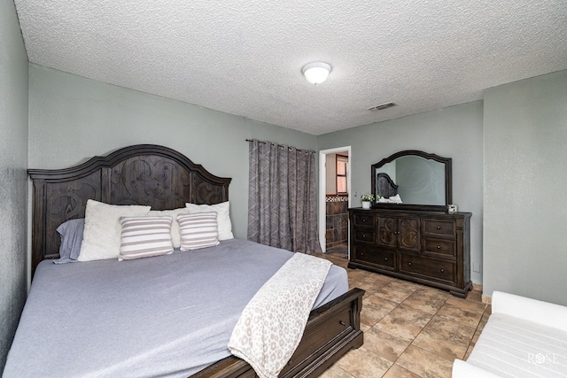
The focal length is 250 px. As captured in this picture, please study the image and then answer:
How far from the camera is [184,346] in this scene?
3.41ft

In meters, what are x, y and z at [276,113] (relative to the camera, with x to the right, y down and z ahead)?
(-0.10, -1.12, 3.68)

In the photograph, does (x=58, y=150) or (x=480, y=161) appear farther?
(x=480, y=161)

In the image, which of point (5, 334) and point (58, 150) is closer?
point (5, 334)

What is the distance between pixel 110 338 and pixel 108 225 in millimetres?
1563

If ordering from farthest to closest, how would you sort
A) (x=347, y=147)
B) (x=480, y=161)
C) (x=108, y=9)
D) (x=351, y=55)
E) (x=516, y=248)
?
(x=347, y=147)
(x=480, y=161)
(x=516, y=248)
(x=351, y=55)
(x=108, y=9)

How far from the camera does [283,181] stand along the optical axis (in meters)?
4.33

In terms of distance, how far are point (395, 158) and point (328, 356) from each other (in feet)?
10.2

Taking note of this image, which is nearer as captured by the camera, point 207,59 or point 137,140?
point 207,59

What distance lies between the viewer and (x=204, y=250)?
2473 mm

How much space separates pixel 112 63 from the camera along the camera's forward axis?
226 cm

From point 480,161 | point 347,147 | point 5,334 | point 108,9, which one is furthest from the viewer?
point 347,147

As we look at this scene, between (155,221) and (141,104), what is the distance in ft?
4.78

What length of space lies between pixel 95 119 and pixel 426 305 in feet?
13.3

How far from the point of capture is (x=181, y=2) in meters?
1.52

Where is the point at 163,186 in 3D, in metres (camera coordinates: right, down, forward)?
(-1.43, -0.03, 2.95)

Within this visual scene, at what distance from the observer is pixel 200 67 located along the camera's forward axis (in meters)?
2.32

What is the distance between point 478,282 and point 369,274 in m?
1.32

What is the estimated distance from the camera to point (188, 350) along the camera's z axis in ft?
3.44

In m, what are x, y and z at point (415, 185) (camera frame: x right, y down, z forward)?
(1.99, -0.05, 3.72)

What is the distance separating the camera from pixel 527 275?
8.25 ft

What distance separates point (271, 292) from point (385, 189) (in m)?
3.19

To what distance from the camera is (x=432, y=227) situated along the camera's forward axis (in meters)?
3.19
